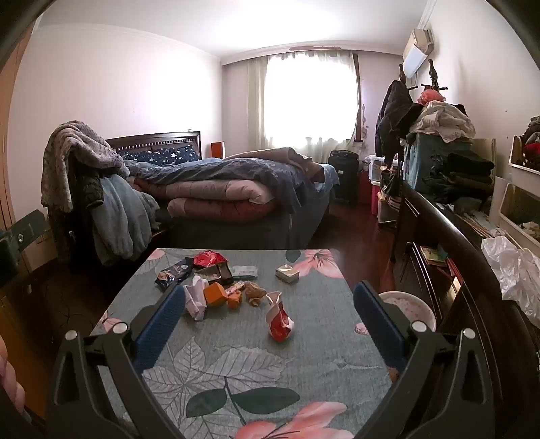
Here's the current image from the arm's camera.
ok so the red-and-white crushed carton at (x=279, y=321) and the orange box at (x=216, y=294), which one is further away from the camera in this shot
The orange box is deeper.
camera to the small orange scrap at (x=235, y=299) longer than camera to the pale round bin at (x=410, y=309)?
no
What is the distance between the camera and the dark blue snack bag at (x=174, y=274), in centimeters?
48.6 cm.
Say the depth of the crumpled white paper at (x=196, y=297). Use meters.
I'd say 0.376 m.
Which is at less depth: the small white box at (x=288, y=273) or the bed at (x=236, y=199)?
The small white box is the nearer one.
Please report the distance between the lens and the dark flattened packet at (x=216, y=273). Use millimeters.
The dark flattened packet at (x=216, y=273) sits about 475 mm away.
